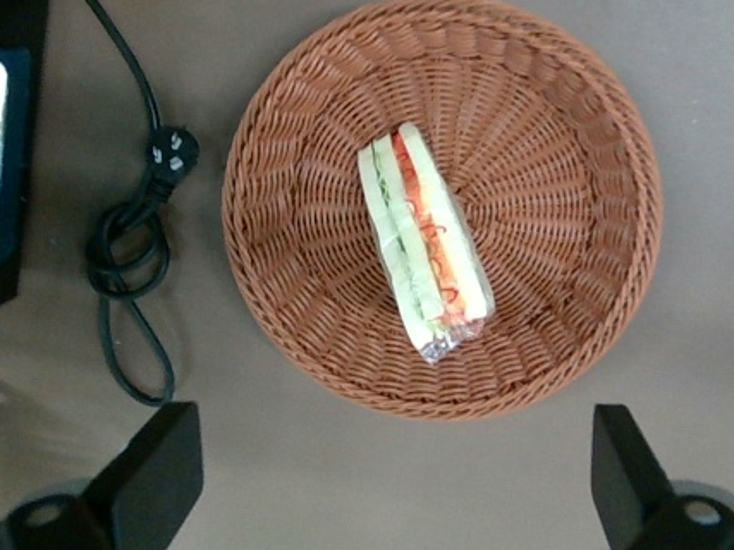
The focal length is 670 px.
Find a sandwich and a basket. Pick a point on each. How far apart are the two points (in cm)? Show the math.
Sandwich: pixel (420, 241), depth ≈ 41.1 cm
Basket: pixel (568, 121), depth ≈ 46.9 cm
Difference across the image ≈ 12.9 cm
Depth difference = 46.9 − 41.1 = 5.8 cm
Total distance = √(difference across the image² + depth difference²) = √(12.9² + 5.8²) = 14.1 cm
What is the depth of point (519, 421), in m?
0.54
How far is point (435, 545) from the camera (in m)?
0.57
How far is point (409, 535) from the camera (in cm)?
56.7
